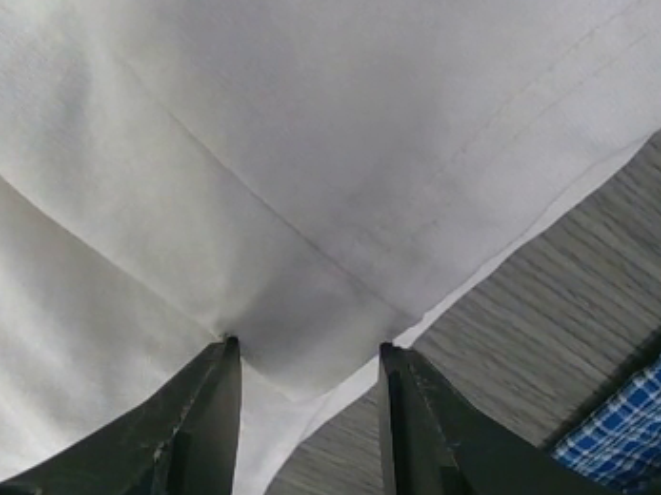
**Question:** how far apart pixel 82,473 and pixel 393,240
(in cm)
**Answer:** ~8 centimeters

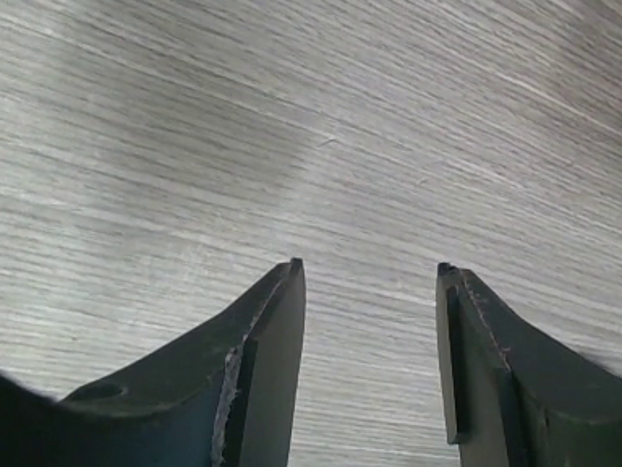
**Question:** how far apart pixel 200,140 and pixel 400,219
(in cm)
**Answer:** ~8 centimeters

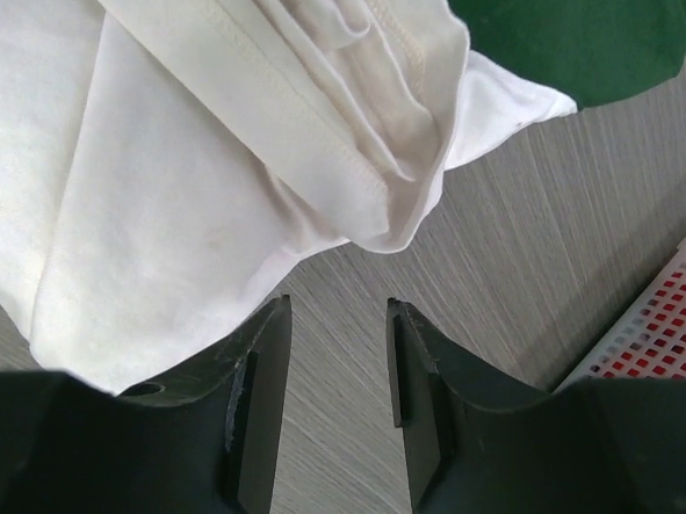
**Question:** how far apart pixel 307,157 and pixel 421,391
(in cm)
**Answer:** ~10 centimeters

